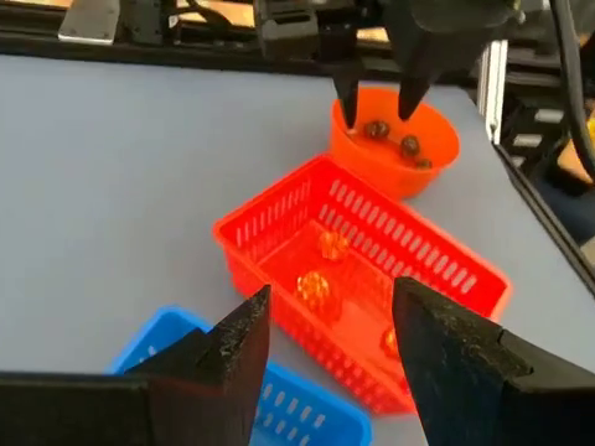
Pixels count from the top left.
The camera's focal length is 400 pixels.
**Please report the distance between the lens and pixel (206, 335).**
Approx. 7.2 cm.

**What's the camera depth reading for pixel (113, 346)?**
Approx. 22.8 cm.

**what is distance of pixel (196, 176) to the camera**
Approx. 32.7 cm.

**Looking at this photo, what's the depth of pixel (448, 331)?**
Approx. 7.4 cm.

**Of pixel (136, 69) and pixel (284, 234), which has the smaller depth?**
Pixel (284, 234).

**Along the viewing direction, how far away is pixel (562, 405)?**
Approx. 4.8 cm.

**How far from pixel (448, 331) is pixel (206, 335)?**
Approx. 4.4 cm.

